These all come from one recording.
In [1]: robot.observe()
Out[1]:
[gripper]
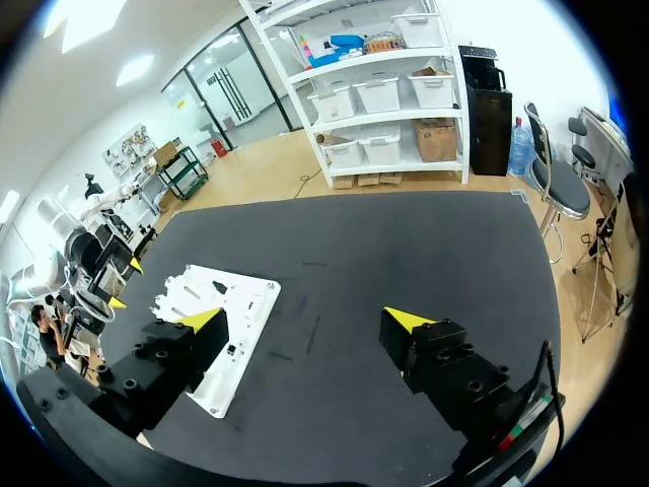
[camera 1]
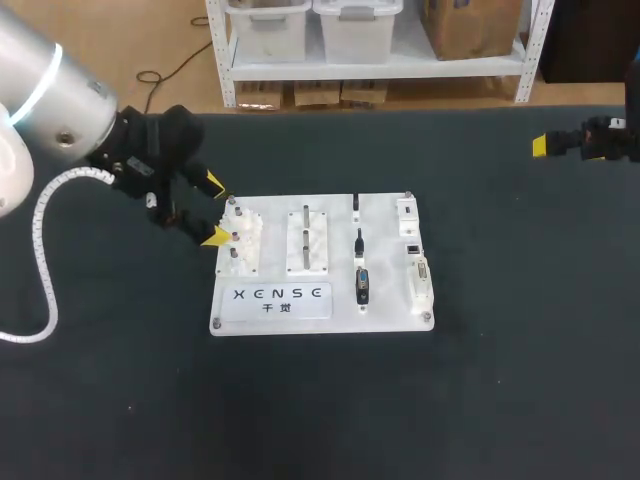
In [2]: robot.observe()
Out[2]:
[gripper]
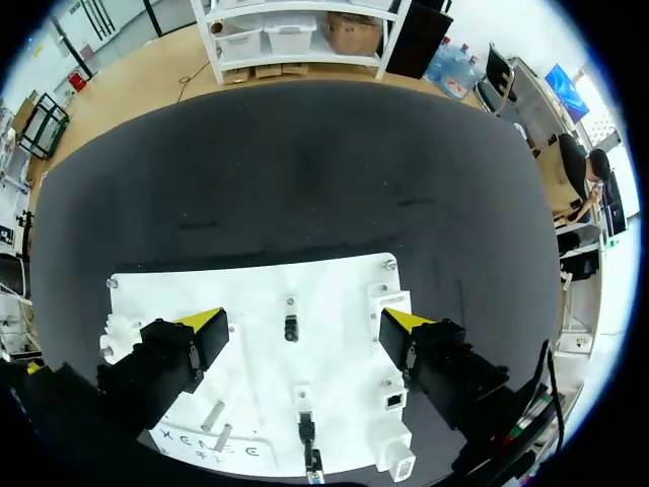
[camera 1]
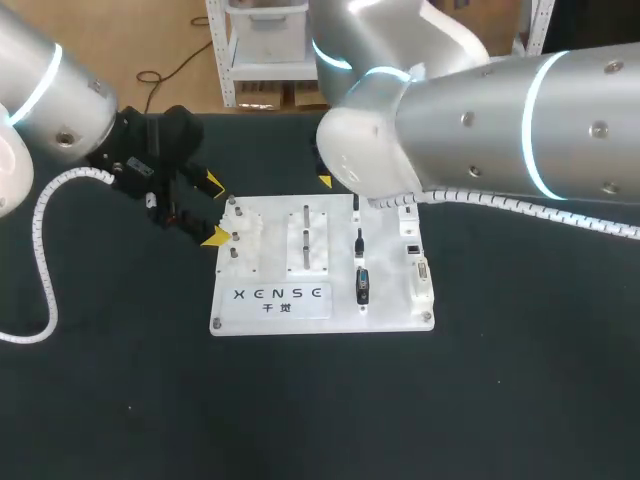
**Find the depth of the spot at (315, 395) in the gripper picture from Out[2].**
Roughly 5.8 inches.

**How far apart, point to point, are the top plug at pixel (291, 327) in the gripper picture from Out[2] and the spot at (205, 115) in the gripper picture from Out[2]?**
9.4 inches or so.

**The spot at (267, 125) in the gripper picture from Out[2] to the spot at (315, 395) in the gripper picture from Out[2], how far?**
About 10.3 inches.

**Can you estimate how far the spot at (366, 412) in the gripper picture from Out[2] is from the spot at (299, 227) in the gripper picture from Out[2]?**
7.2 inches

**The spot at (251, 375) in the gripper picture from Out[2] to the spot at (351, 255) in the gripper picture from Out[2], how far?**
About 5.2 inches apart.

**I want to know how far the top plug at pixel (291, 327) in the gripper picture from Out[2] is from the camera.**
The depth is 5.4 inches.

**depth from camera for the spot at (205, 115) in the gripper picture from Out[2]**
The spot at (205, 115) in the gripper picture from Out[2] sits about 7.8 inches away.

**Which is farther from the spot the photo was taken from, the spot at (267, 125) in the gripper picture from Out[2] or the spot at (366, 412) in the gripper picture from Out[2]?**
Looks like the spot at (267, 125) in the gripper picture from Out[2].

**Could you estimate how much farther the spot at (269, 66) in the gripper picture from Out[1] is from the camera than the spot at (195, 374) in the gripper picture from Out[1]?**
It's 90.2 inches deeper.

